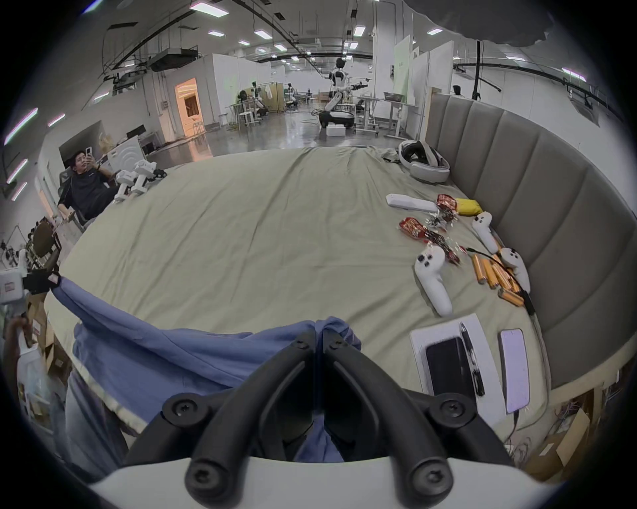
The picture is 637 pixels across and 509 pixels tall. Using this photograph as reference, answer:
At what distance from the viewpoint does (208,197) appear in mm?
541

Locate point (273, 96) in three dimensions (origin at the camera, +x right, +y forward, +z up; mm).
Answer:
(-1585, 4995, 5607)

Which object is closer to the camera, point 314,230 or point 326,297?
point 326,297

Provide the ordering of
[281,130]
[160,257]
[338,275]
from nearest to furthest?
[338,275] < [160,257] < [281,130]

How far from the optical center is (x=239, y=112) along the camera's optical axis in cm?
456.5

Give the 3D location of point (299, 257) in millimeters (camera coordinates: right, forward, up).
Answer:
(-37, 361, -4)

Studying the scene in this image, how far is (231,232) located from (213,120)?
7.312 metres

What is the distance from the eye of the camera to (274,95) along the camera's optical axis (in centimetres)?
498.1

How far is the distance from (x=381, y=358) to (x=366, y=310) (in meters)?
0.080

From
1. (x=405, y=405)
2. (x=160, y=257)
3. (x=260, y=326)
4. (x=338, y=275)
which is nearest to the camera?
(x=405, y=405)

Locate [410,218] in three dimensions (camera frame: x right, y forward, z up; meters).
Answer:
(0.227, 0.423, 0.090)

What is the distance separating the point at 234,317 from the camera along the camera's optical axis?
0.277 metres

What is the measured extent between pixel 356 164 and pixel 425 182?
0.269 metres

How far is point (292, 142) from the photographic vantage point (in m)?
2.794

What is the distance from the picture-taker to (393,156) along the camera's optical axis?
2.362 ft

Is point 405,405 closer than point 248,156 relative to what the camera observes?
Yes

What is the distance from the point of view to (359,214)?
44.8 centimetres

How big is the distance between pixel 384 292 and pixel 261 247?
25.7 centimetres

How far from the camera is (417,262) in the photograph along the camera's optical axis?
0.330 meters

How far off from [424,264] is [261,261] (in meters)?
0.306

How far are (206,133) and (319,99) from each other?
3.928m

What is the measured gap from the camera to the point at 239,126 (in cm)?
424.4

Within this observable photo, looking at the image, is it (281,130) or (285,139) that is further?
(281,130)
